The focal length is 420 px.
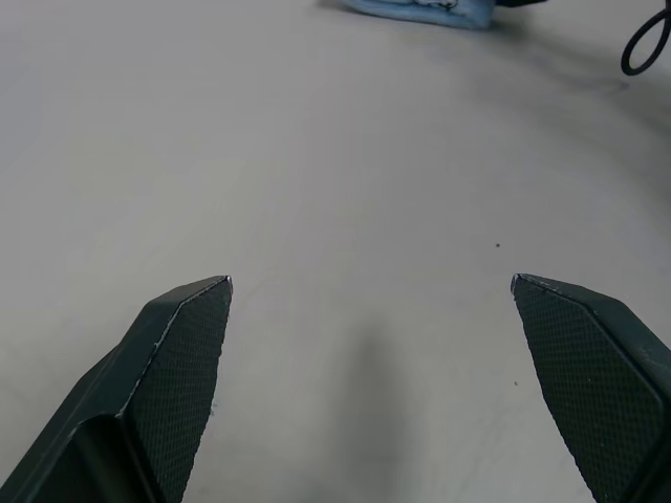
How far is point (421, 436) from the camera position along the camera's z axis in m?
0.138

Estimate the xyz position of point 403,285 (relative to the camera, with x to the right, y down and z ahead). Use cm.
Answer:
(2.9, 1.4, 18.1)

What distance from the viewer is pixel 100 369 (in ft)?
0.207

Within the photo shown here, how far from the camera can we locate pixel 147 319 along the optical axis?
0.071 meters

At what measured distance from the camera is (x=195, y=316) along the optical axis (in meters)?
0.080

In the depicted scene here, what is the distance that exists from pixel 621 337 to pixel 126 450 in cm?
7.8

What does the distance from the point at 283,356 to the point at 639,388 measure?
0.114 meters

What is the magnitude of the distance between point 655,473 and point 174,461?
73 millimetres

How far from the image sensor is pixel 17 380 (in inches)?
5.47

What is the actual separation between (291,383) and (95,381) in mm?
92

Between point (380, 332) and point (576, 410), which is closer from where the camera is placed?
point (576, 410)

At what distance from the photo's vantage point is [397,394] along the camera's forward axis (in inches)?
5.83

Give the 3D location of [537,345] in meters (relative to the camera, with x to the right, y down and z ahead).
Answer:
(0.044, 0.020, 0.090)

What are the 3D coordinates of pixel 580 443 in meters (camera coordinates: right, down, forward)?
(0.044, 0.034, 0.073)

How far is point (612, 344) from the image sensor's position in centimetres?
6.6

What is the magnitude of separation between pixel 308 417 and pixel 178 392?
0.077 meters

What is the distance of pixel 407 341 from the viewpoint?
163mm

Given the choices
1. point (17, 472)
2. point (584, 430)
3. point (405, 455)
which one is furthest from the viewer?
point (405, 455)

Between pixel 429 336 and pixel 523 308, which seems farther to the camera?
pixel 429 336

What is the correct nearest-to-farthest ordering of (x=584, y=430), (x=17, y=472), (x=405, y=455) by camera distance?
1. (x=17, y=472)
2. (x=584, y=430)
3. (x=405, y=455)

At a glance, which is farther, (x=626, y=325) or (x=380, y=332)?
(x=380, y=332)

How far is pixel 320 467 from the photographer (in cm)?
12.9
